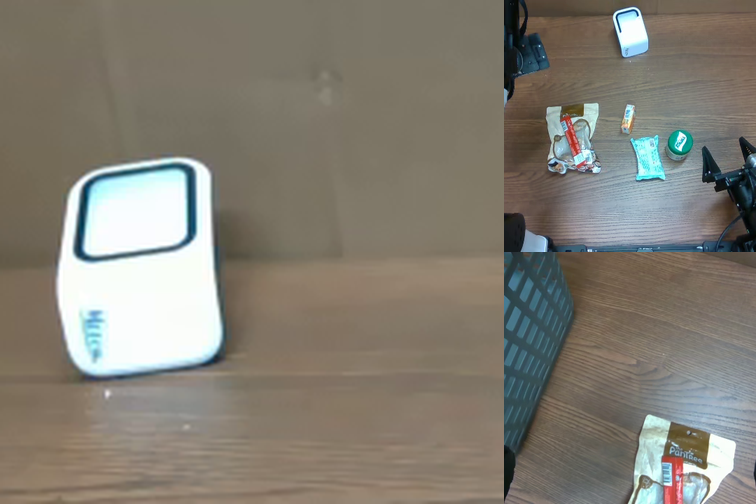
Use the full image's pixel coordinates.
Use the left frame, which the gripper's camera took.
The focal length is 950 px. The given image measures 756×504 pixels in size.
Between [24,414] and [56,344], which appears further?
[56,344]

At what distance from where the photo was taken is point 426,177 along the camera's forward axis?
0.613 meters

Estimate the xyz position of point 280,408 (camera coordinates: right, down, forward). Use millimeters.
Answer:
(14, 81, 487)

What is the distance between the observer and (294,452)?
1.471 feet

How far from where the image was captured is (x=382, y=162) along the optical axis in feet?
2.030

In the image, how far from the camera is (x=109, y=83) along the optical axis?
25.86 inches

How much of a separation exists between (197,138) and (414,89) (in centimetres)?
15.1

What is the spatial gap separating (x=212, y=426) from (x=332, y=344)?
9.7 centimetres

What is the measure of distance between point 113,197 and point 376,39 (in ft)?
0.616

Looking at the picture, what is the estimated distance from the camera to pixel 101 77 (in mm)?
657

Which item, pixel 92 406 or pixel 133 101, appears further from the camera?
pixel 133 101

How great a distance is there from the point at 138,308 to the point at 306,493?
157mm

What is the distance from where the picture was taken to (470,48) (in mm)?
574

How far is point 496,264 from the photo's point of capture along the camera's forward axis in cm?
60.6

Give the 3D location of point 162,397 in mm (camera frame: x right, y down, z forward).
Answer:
(-49, 79, 514)

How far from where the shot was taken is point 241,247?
67.5 cm

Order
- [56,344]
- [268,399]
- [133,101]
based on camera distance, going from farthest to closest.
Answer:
[133,101]
[56,344]
[268,399]
